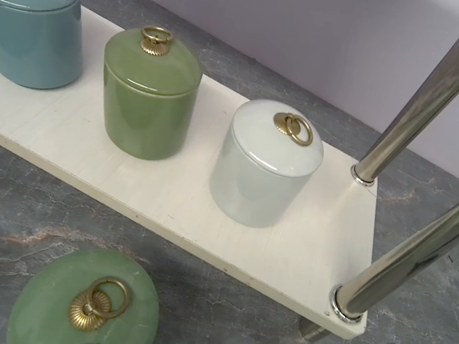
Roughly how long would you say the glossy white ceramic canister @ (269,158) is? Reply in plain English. 9.8 cm, roughly.
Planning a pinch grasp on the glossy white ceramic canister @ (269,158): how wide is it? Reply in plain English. Roughly 6.8 cm.
